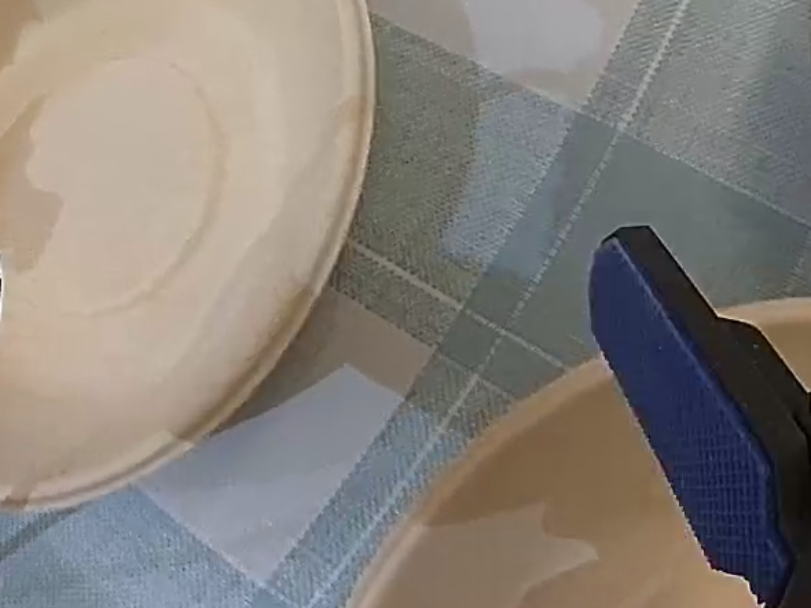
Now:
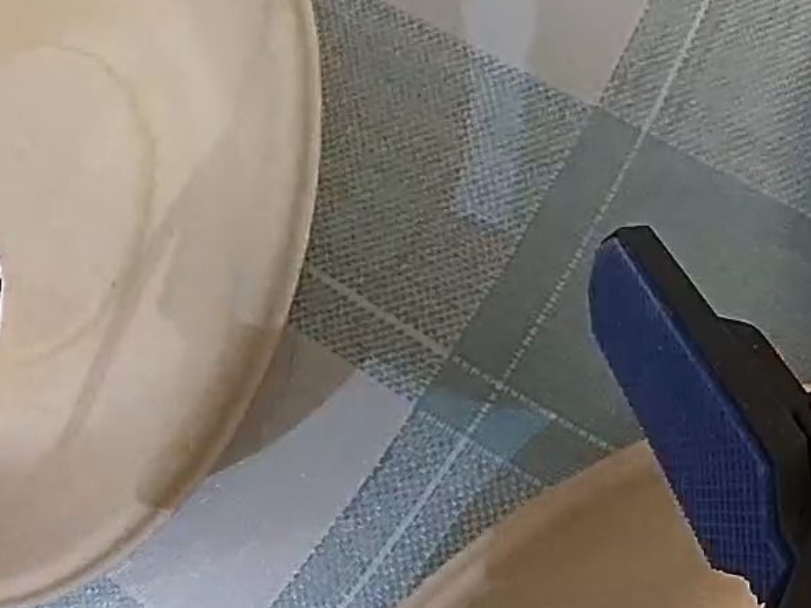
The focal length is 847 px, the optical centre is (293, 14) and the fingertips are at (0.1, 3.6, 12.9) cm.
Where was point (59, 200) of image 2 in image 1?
[136, 187]
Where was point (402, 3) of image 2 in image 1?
[423, 32]
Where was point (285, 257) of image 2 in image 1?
[330, 231]
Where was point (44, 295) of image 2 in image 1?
[117, 263]
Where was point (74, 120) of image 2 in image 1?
[155, 119]
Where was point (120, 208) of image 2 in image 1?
[190, 192]
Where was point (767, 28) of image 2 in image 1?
[722, 52]
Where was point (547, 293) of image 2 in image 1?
[542, 258]
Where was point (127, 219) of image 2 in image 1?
[196, 200]
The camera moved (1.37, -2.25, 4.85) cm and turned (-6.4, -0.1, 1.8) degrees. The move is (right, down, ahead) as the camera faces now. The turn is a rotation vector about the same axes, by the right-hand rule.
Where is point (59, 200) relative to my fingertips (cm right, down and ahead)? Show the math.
Match in image 1: (136, 187)
Lens distortion: small
Without the rotation = (136, 187) rotated by (6.4, 0.1, -1.8) degrees = (144, 95)
Disparity in y = 95 - 200 = -105 px
Pixels from centre = 95 - 14 = 81 px
Depth = (focal length × move down - pixels from centre × move ahead) / disparity = (847 × (-2.25) - 81 × 4.85) / (-105) = (-1905.75 - 392.85) / (-105) = -2298.6 / (-105) = 21.9 cm
Right of the camera ≈ -6.3 cm
Down from the camera ≈ 5.0 cm
Offset = (right, down, depth) - fingertips = (-6.3, 5.0, 21.9) - (0.1, 3.6, 12.9) = (-6.4, 1.4, 9.0) cm
If I closed now, would that point be between the fingertips? no
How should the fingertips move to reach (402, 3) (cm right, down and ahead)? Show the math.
Match in image 1: (423, 32)
Lens distortion: small
Without the rotation = (423, 32) rotated by (6.4, 0.1, -1.8) degrees = (424, -67)
Disparity in y = -67 - 3 = -70 px
Pixels from centre = -67 - 14 = -81 px
Depth = (focal length × move down - pixels from centre × move ahead) / disparity = (847 × (-2.25) - (-81) × 4.85) / (-70) = (-1905.75 - (-392.85)) / (-70) = -1512.9 / (-70) = 21.6 cm
Right of the camera = (x - centre x) × depth / focal length = (402 - 293) × 21.6 / 847 = 2.8 cm
Down from the camera = (y - centre y) × depth / focal length = (3 - 14) × 21.6 / 847 = -0.3 cm
Offset = (right, down, depth) - fingertips = (2.8, -0.3, 21.6) - (0.1, 3.6, 12.9) = (2.7, -3.9, 8.7) cm
If I closed now, would that point be between the fingertips? no
